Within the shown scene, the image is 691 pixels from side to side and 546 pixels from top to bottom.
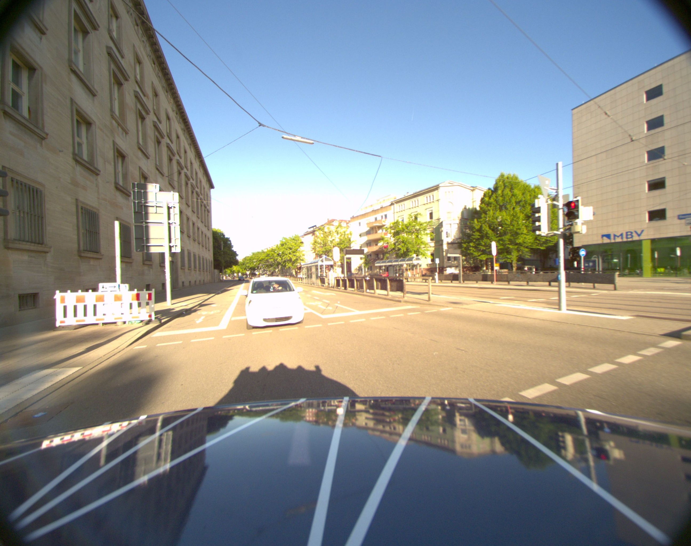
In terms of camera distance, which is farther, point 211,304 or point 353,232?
point 353,232

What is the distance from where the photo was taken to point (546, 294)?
1368 centimetres

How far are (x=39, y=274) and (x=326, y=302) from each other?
35.1 feet

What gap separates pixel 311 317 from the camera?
29.7ft

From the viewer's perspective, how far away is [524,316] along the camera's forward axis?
7441 mm

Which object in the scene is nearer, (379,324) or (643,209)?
(379,324)

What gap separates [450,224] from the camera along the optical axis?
4092 cm

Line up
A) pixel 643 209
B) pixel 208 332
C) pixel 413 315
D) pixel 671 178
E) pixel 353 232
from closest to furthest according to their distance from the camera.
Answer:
pixel 208 332, pixel 413 315, pixel 671 178, pixel 643 209, pixel 353 232

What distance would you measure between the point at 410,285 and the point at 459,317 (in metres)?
18.5

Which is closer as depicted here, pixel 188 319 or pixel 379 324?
pixel 379 324

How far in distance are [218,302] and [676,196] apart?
44495 millimetres

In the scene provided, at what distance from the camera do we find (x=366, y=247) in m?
58.8

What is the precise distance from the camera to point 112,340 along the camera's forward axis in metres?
6.36

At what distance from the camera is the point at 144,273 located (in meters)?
16.8

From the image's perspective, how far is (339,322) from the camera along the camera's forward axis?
8.00 meters

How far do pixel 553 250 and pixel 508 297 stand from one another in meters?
61.1

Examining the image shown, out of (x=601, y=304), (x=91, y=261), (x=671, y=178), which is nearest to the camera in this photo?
(x=601, y=304)

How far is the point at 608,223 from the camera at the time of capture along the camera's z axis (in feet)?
98.0

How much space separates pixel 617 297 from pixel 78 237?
79.7 ft

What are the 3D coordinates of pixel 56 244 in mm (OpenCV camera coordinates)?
(-11001, -1194, 9183)

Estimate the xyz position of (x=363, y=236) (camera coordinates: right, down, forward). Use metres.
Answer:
(4.16, -9.50, 59.46)

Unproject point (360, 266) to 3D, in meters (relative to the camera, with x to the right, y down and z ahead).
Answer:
(3.35, -2.37, 61.19)

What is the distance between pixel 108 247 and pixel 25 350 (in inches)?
364
